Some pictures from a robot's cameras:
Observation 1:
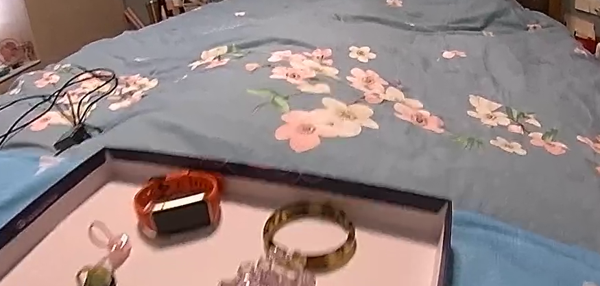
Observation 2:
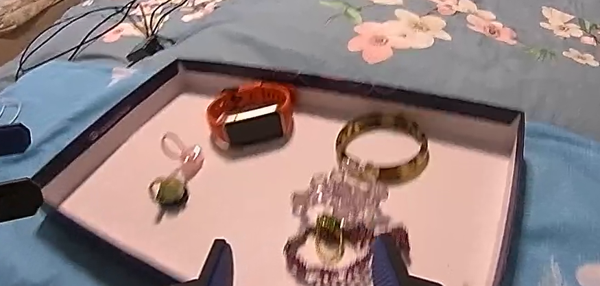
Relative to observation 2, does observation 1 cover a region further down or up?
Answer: Up.
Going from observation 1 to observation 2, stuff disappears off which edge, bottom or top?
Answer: Top.
